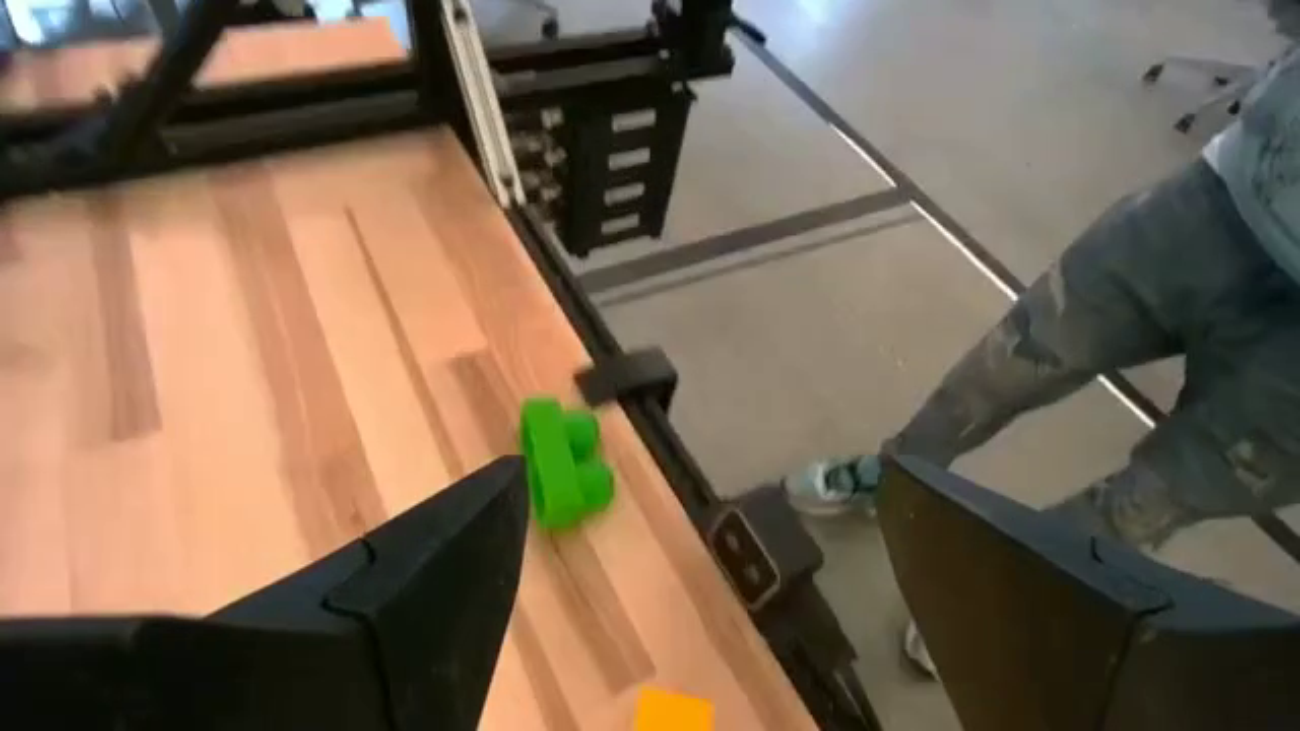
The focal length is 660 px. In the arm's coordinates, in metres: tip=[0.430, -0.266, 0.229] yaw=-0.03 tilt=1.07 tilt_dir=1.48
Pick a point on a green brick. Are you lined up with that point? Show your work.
Green brick: at (563, 457)
Where the gripper would land, going straight down: below the picture
Gap right in the picture: about -0.037 m
Gap up in the picture: about 0.128 m
Picture right, in the arm's axes = (cos(yaw), sin(yaw)) = (cos(-0.03), sin(-0.03)) = (1.000, -0.030)
Picture up, in the arm's axes = (-sin(yaw), cos(yaw)) = (0.030, 1.000)
Move = gap right * picture right + gap up * picture up = -0.037 * (1.000, -0.030) + 0.128 * (0.030, 1.000) = (-0.033, 0.129) m
Goal = tip + move = (0.430, -0.266) + (-0.033, 0.129) = (0.397, -0.137) m
Distance to move = sqrt((-0.033)^2 + 0.129^2) = 0.133 m
Lined up (within 0.02 m)? 0.133 >= 0.02, so no
